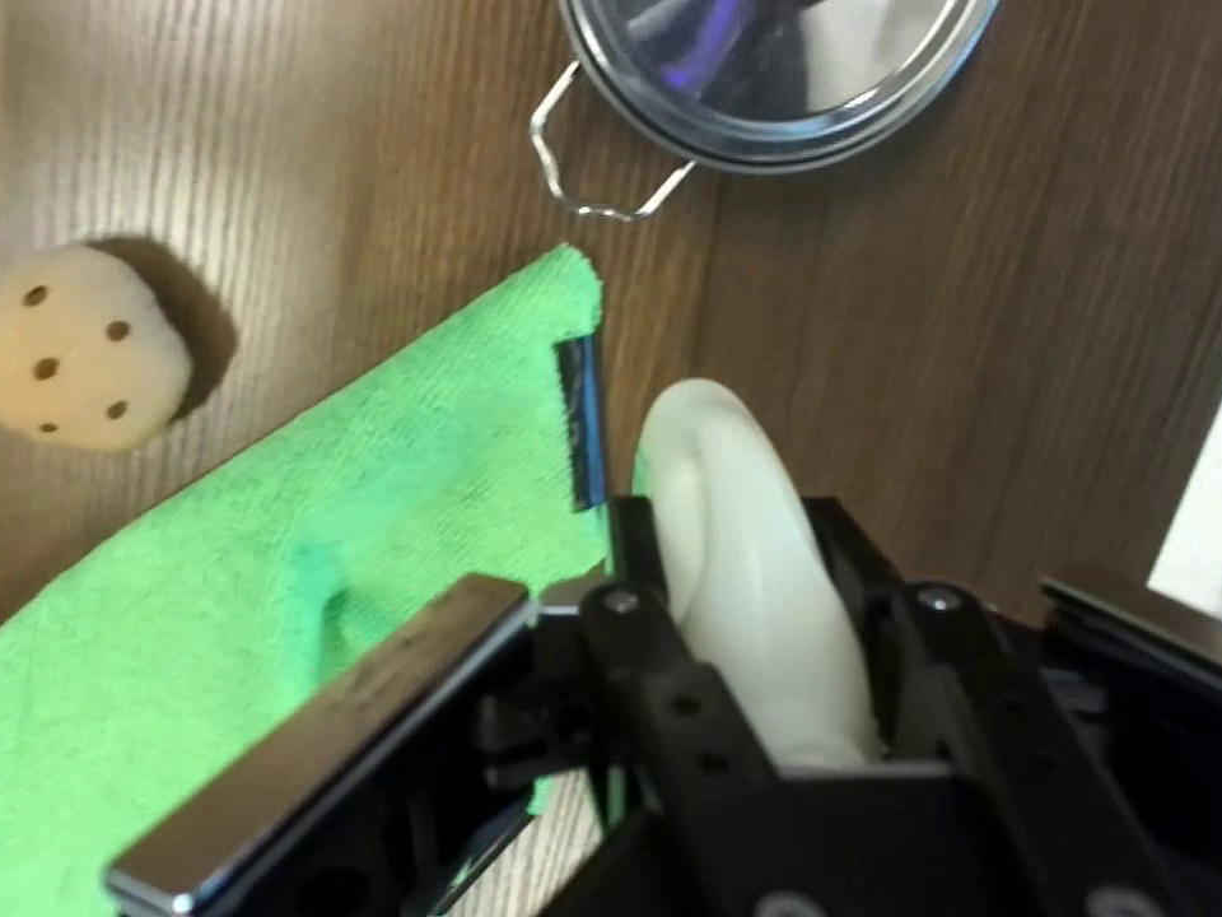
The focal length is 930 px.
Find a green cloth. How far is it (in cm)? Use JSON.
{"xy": [401, 492], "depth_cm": 25.3}
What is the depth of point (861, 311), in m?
0.26
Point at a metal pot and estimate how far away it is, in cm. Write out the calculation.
Position in the image: (763, 84)
Endpoints: (536, 110), (920, 110)
Apparent span = 920 − 536 = 384 px
True span ≈ 9.4 cm
Distance = focal length × true span / apparent span = 930 × 9.4 / 384 = 22.8 cm
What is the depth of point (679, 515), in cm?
15.6
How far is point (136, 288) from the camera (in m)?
0.23
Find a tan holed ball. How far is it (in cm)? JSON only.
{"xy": [73, 358], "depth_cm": 21.9}
